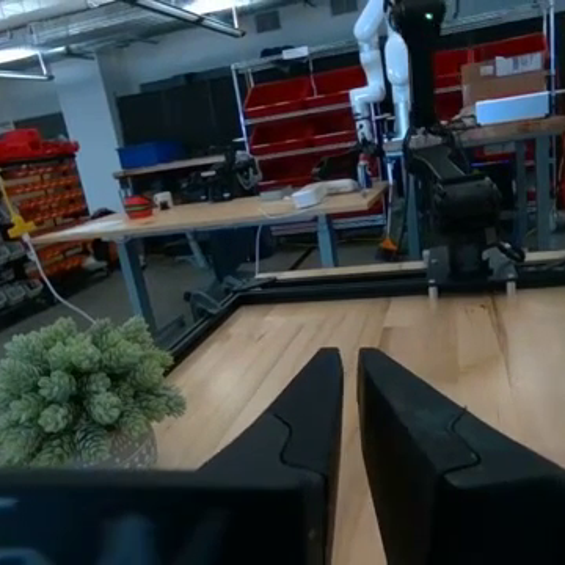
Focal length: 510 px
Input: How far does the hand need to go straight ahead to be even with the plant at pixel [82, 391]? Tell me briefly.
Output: 216 mm.
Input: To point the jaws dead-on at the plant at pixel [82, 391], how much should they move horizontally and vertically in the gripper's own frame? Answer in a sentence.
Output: It's 174 mm to the left and 137 mm down.
